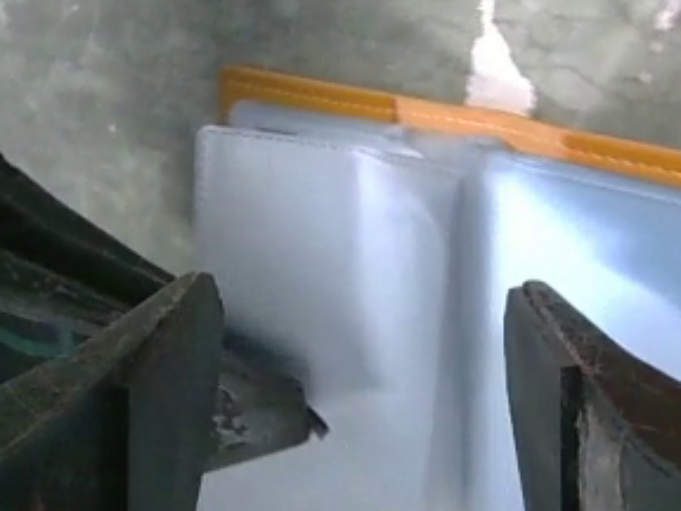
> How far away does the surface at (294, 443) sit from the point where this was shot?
about 19.3 cm
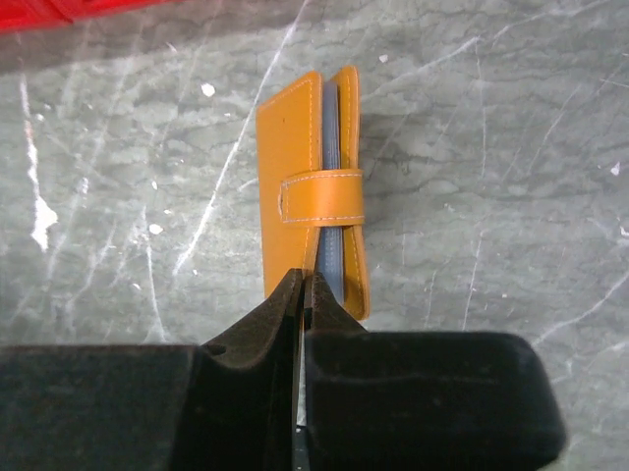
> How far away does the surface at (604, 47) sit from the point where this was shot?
about 18.4 cm
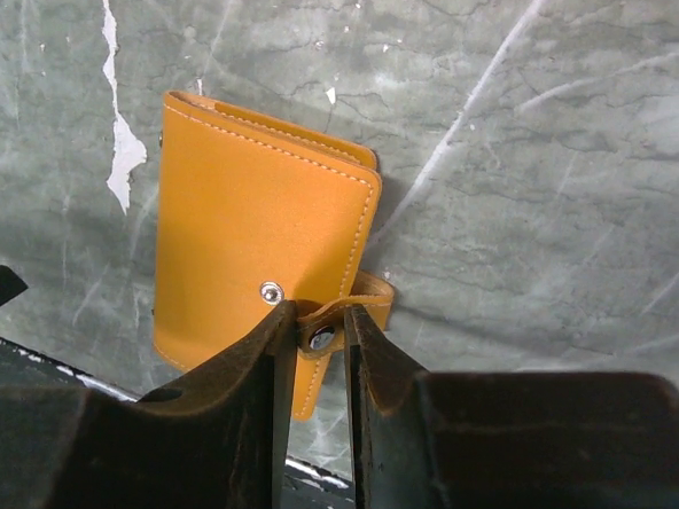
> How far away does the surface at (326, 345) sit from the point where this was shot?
about 15.1 cm
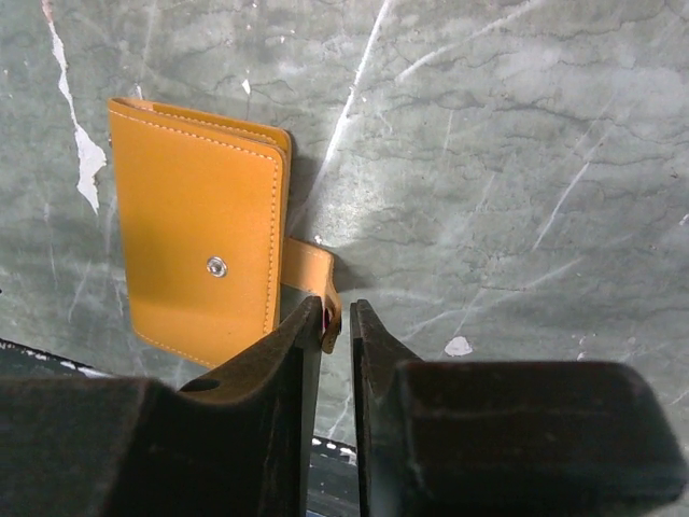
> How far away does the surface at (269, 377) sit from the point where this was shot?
about 7.9 cm
